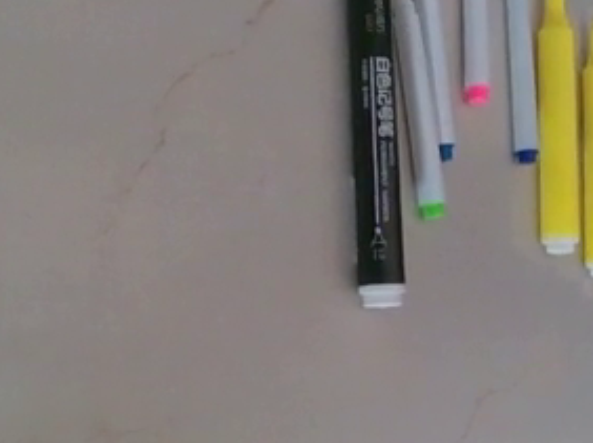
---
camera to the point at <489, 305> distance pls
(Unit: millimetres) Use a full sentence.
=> In camera coordinates, the point at <489, 305> has a depth of 322 mm.
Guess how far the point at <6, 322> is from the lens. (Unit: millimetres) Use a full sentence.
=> The point at <6, 322> appears at a camera distance of 190 mm.
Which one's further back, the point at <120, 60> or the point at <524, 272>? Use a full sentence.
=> Checking the point at <120, 60> against the point at <524, 272>, the farther from the camera turns out to be the point at <524, 272>.
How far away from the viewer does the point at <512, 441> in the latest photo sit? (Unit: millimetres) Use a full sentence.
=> The photo places the point at <512, 441> in the latest photo at a depth of 323 mm.
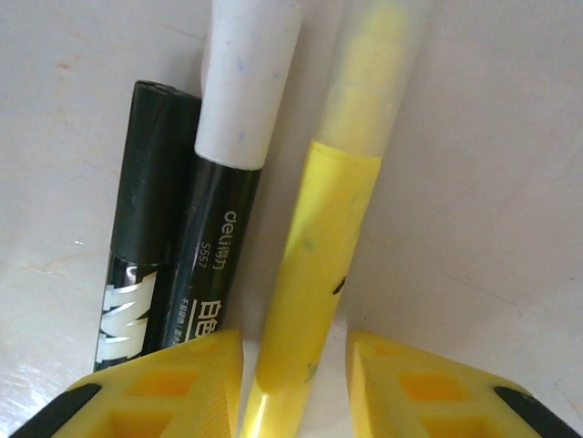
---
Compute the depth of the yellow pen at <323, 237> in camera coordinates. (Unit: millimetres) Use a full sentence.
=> The estimated depth of the yellow pen at <323, 237> from the camera is 72 mm.
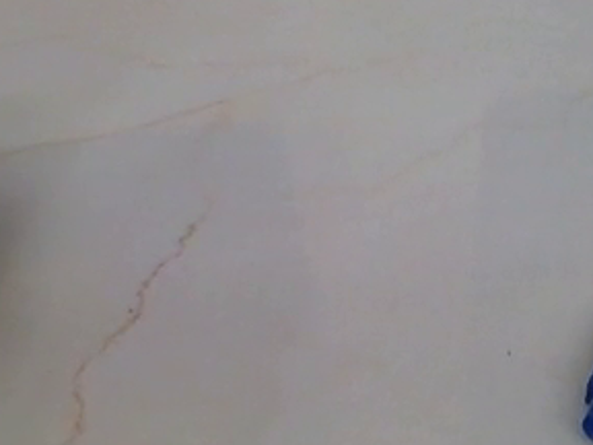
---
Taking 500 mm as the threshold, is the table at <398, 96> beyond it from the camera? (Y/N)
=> N
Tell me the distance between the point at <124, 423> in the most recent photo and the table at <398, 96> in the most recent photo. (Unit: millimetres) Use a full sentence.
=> The point at <124, 423> in the most recent photo and the table at <398, 96> in the most recent photo are 157 mm apart.
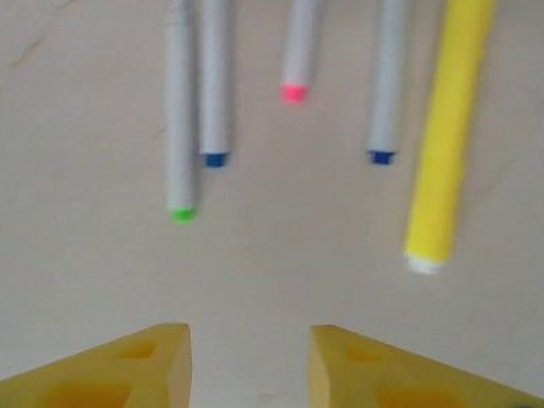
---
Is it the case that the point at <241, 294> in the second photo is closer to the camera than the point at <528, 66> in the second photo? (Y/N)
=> N
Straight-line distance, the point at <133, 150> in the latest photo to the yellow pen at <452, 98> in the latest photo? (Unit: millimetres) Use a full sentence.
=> The yellow pen at <452, 98> in the latest photo lies at a distance from the point at <133, 150> in the latest photo of about 117 mm.
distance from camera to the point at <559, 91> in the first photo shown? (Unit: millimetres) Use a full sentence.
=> From the look of it, the point at <559, 91> in the first photo shown is 356 mm from the camera.
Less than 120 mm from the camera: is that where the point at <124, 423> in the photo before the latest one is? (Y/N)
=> N
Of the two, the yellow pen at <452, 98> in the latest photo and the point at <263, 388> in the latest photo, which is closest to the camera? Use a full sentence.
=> Of the yellow pen at <452, 98> in the latest photo and the point at <263, 388> in the latest photo, the lower depth value goes to the yellow pen at <452, 98> in the latest photo.
